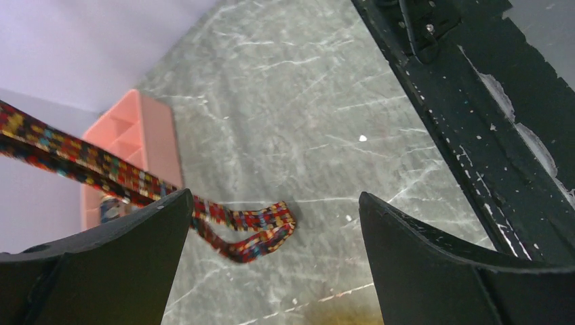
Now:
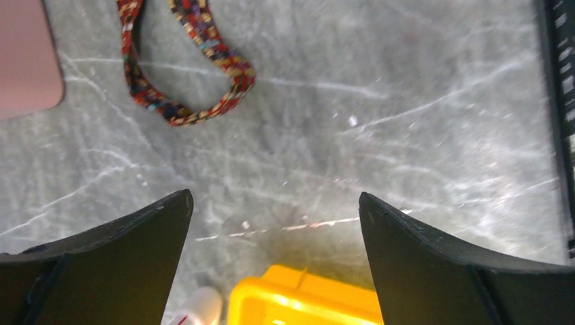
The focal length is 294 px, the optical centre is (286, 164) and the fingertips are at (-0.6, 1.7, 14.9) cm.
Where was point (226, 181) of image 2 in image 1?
[279, 270]
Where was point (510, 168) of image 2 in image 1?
[455, 233]
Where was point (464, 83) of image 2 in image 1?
[407, 184]
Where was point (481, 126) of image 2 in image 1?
[426, 208]
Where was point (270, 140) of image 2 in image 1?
[302, 238]
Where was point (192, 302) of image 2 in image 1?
out of view
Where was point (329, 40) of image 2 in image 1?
[326, 173]
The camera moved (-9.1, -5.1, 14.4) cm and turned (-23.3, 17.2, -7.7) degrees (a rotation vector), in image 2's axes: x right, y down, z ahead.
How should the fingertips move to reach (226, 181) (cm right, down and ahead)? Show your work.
Match in image 1: (279, 270)
Lens distortion: small
Corrected for the turn = (279, 270) rotated by (23.3, -17.2, 7.7) degrees = (183, 140)
Shift in x = 183 - 226 = -43 px
Pixels from centre = 183 - 286 = -103 px
Depth = (focal length * move right - pixels from centre * move ahead) / shift = (294 * (-9.1) - (-103) * 14.4) / (-43) = (-2675.4 - (-1483.2)) / (-43) = -1192.2 / (-43) = 27.7 cm
Right of the camera = (x - centre x) * depth / focal length = (226 - 286) * 27.7 / 294 = -5.7 cm
Down from the camera = (y - centre y) * depth / focal length = (181 - 164) * 27.7 / 294 = 1.6 cm
Offset = (right, down, depth) - fingertips = (-5.7, 1.6, 27.7) - (-0.6, 1.7, 14.9) = (-5.1, -0.1, 12.8) cm
Would the fingertips close on that exact spot? no
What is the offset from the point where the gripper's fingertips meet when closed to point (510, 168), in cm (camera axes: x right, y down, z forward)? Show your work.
Match in image 1: (455, 233)
Lens distortion: small
Corrected for the turn = (455, 233) rotated by (23.3, -17.2, 7.7) degrees = (348, 124)
Shift in x = 348 - 510 = -162 px
Pixels from centre = 348 - 286 = 62 px
Depth = (focal length * move right - pixels from centre * move ahead) / shift = (294 * (-9.1) - 62 * 14.4) / (-162) = (-2675.4 - 892.8) / (-162) = -3568.2 / (-162) = 22.0 cm
Right of the camera: about 17.0 cm
Down from the camera: about 0.4 cm
Offset = (right, down, depth) - fingertips = (17.0, 0.4, 22.0) - (-0.6, 1.7, 14.9) = (17.6, -1.3, 7.1) cm
Would the fingertips close on that exact spot? no
